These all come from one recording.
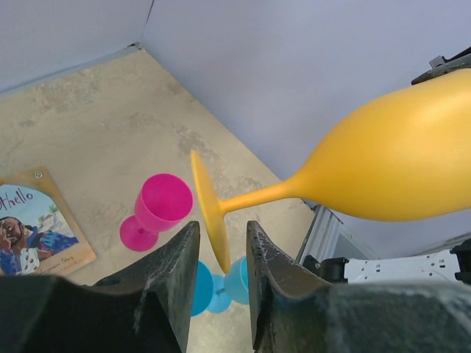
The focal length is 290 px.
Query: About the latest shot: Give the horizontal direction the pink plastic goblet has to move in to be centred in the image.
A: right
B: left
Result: A: right
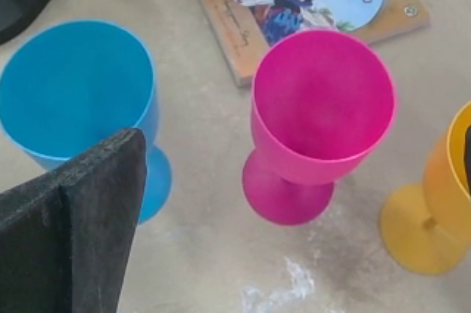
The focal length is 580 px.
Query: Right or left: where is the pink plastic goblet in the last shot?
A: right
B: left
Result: A: right
